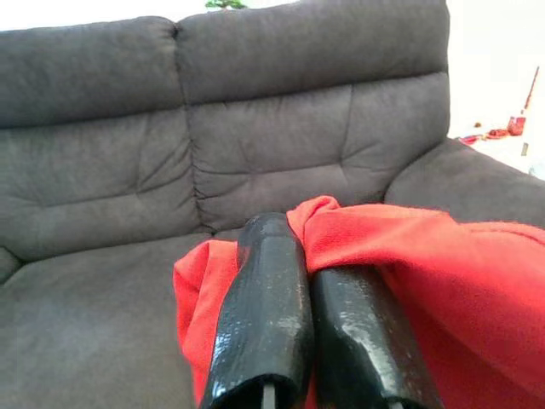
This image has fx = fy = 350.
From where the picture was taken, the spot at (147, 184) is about 87.7 centimeters away.
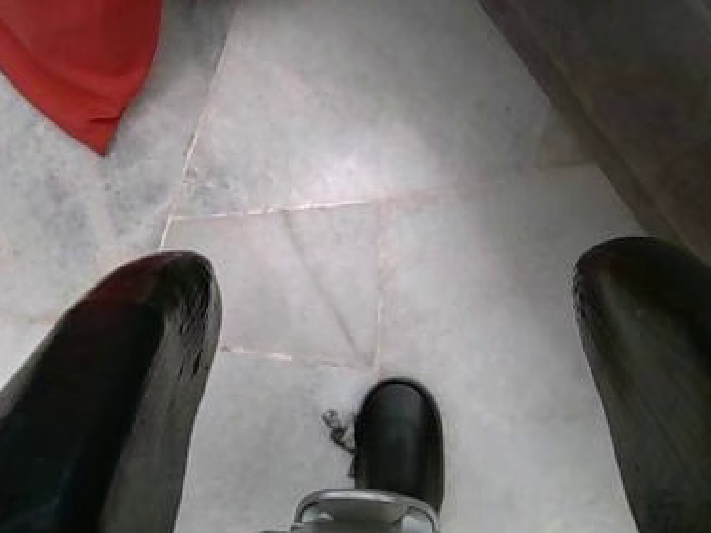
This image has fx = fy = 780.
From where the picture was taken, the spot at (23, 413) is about 6.5 centimeters away.
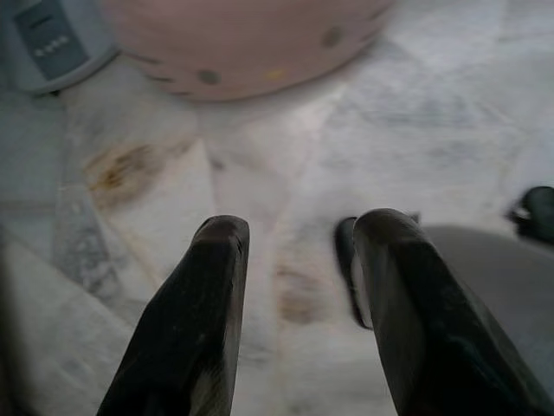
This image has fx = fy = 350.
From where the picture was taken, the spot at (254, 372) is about 66.5 centimeters away.
